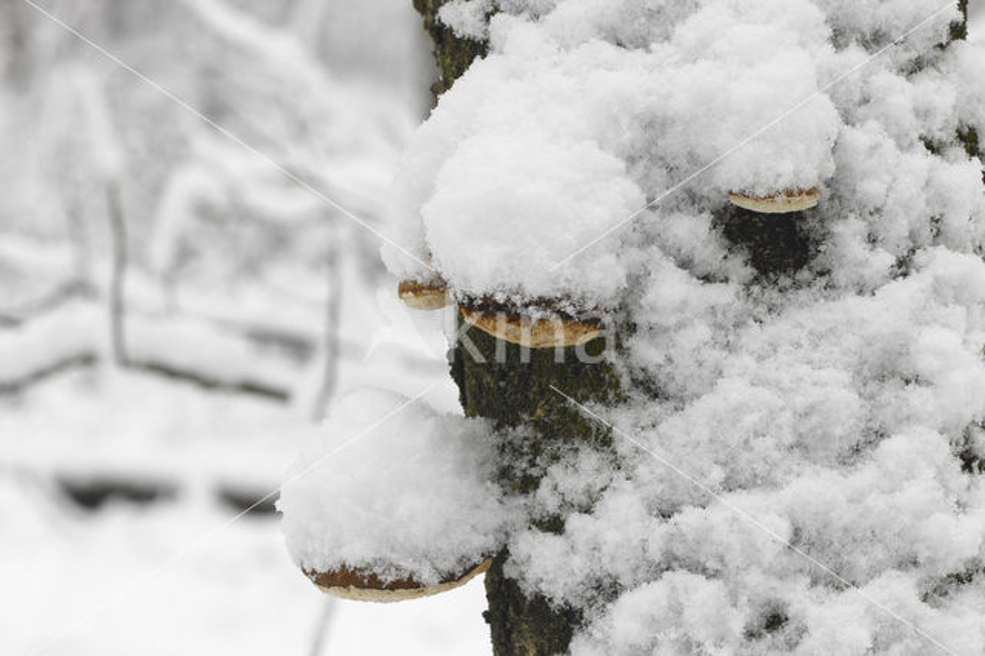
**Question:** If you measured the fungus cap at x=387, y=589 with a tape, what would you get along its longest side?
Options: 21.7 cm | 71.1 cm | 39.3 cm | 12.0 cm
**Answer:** 12.0 cm

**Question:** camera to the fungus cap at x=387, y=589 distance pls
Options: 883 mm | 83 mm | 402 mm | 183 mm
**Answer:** 883 mm

